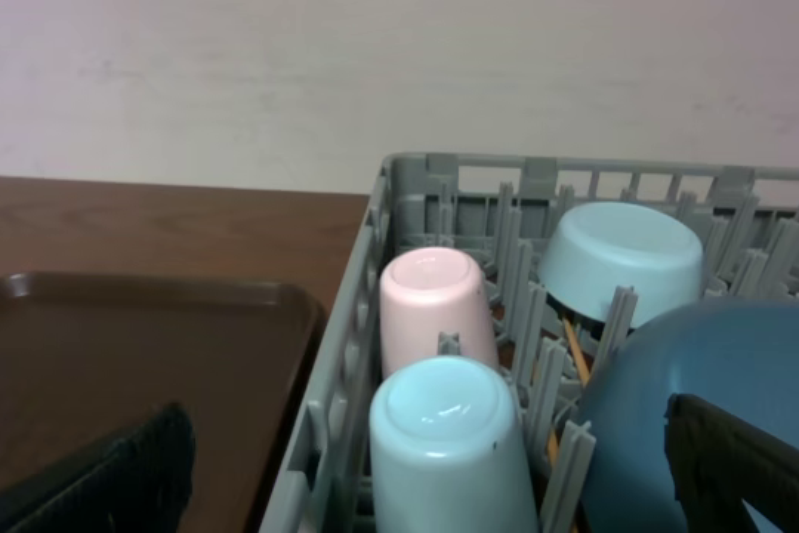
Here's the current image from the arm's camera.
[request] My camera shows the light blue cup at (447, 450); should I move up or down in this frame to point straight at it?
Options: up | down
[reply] down
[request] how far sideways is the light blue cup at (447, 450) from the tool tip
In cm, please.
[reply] 1.0 cm to the right
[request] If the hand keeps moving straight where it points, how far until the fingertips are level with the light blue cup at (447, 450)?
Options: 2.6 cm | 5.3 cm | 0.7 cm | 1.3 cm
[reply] 5.3 cm
